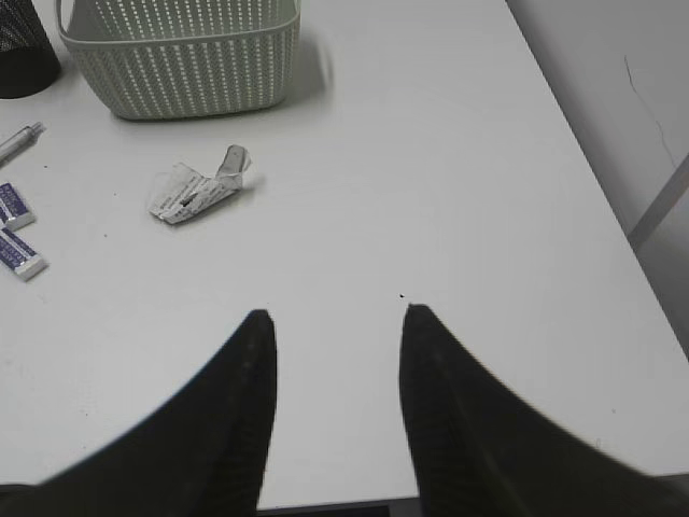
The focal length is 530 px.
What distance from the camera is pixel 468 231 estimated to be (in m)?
0.429

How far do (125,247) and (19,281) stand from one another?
7.6 centimetres

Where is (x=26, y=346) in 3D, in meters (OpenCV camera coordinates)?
(-0.217, 0.073, 0.362)

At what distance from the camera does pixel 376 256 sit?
0.412m

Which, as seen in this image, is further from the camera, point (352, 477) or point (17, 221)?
point (17, 221)

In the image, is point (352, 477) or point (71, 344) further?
point (71, 344)

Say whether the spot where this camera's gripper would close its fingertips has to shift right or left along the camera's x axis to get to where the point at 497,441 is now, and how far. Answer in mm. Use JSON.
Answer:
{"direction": "right", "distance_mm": 21}

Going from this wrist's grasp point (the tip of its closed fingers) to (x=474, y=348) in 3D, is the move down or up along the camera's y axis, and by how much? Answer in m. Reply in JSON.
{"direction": "down", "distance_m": 0.050}

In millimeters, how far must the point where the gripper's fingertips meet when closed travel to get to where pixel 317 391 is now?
237

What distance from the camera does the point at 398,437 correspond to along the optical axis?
32.8cm

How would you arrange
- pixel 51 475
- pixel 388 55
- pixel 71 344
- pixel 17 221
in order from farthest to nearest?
pixel 388 55
pixel 17 221
pixel 71 344
pixel 51 475

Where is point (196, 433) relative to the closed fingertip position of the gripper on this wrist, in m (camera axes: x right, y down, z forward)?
(-0.019, 0.001, -0.050)

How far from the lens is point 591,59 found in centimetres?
54.7

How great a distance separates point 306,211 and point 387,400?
0.171 metres

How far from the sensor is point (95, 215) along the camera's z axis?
433 millimetres

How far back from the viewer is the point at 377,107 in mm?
527

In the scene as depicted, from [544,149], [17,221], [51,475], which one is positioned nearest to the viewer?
[51,475]

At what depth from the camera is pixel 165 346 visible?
14.31 inches

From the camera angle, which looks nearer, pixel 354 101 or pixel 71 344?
pixel 71 344

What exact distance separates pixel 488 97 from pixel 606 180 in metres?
0.140

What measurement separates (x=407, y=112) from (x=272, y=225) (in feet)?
0.621

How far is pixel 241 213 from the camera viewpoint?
17.21 inches

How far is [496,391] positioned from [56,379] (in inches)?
13.60

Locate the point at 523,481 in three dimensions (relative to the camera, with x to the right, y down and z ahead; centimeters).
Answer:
(2.0, 2.8, 6.0)

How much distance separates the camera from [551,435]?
73 millimetres

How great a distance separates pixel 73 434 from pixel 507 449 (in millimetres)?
333

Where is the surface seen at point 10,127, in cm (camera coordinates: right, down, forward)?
(-31.4, -10.4, 49.8)
